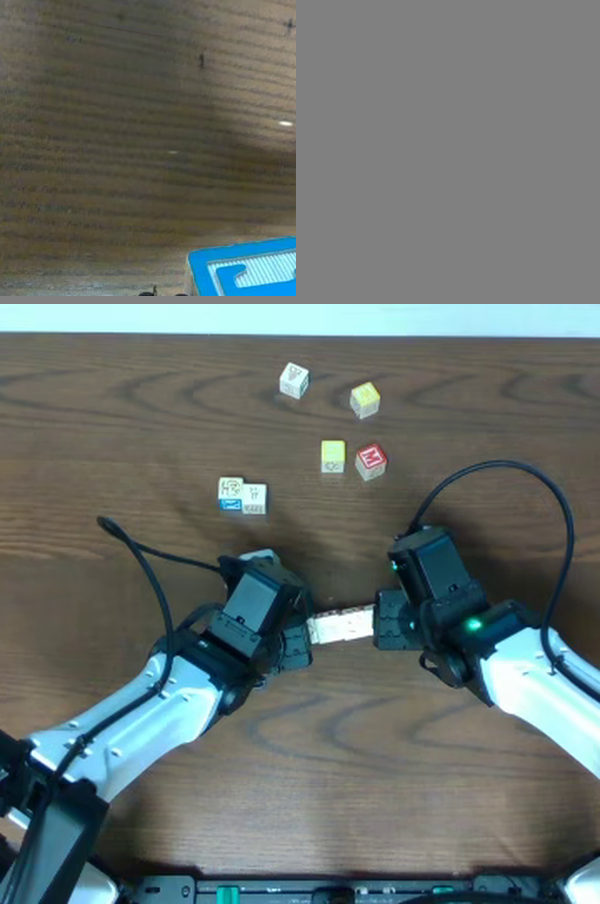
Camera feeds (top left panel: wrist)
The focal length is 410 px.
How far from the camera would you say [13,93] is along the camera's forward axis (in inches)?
4.67

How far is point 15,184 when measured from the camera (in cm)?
11.8

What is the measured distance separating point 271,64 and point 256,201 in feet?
0.160

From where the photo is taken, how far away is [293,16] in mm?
148

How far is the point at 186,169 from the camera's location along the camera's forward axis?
0.437ft

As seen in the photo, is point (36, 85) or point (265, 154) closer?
point (36, 85)

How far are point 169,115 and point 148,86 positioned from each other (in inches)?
0.45

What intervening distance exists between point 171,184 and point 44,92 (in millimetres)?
48

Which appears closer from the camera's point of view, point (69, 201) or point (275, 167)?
point (69, 201)

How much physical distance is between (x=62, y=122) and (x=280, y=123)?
7.6 cm

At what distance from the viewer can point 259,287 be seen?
8.3 centimetres

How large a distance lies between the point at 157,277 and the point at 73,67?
0.070 m

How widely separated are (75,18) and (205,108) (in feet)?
0.161

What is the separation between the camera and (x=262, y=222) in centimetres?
14.1

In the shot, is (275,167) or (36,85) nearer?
(36,85)

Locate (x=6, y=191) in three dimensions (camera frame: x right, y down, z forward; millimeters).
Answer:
(-40, 12, 117)

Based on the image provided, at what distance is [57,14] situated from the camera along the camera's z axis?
0.403 feet

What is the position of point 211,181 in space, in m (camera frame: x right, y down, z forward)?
(0.021, 0.011, 0.136)

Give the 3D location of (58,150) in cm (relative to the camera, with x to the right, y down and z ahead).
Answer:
(-2.6, 0.1, 12.1)

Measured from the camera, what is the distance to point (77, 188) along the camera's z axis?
4.83 inches

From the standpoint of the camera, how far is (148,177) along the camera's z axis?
129 mm
